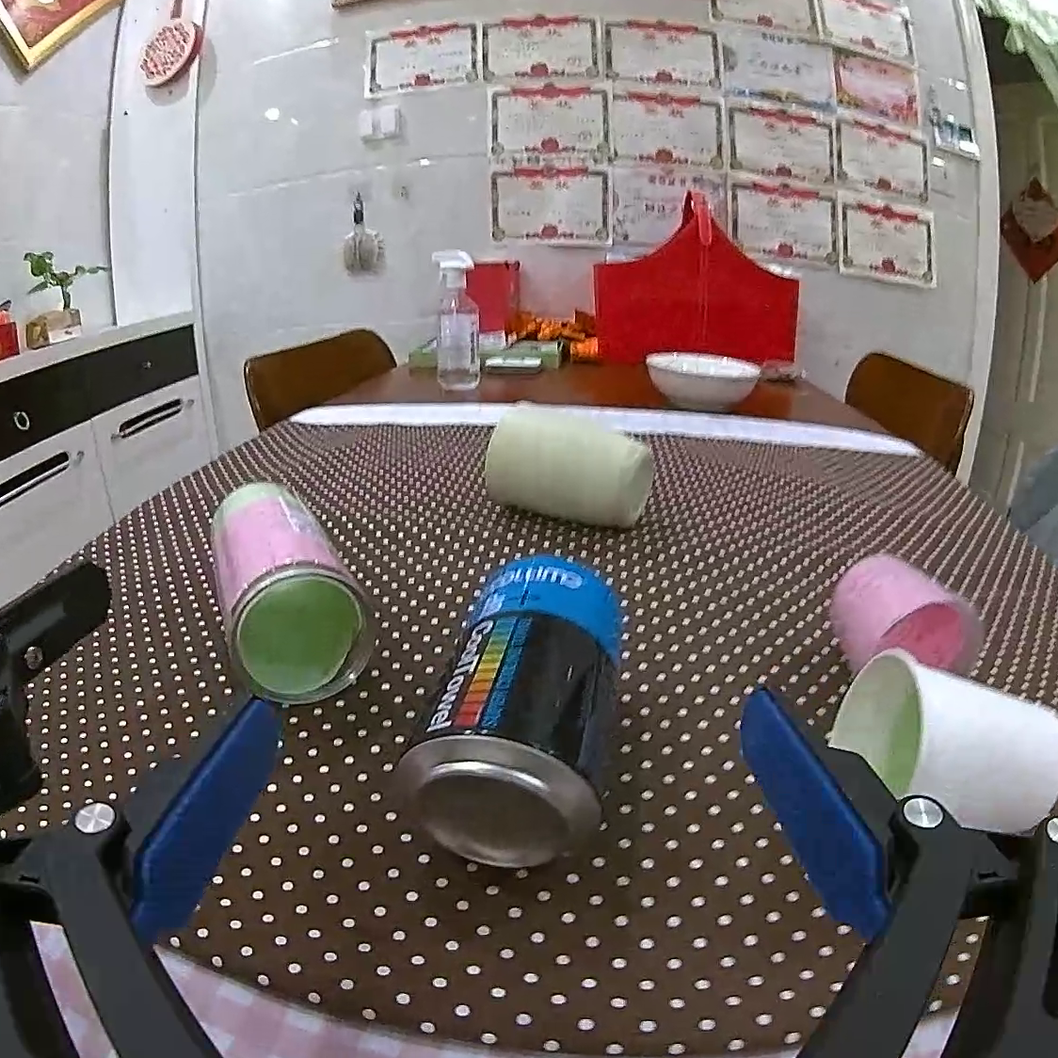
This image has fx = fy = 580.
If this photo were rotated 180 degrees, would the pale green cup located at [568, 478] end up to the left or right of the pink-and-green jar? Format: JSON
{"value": "left"}
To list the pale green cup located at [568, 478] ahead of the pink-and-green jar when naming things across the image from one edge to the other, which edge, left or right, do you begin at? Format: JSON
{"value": "right"}
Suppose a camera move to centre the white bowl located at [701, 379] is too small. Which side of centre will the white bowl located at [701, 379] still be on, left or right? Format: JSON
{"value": "right"}
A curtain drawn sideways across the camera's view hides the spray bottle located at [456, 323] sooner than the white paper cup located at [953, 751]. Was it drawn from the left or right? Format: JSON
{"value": "left"}
